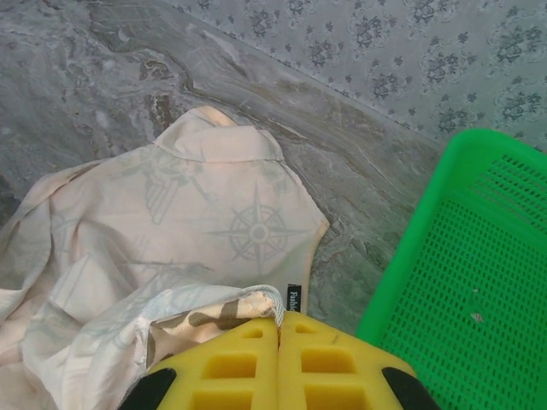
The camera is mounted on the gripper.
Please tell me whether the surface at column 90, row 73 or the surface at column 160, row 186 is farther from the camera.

The surface at column 90, row 73.

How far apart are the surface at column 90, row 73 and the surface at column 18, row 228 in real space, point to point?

0.253 m.

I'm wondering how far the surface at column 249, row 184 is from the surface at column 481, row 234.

0.319 m.

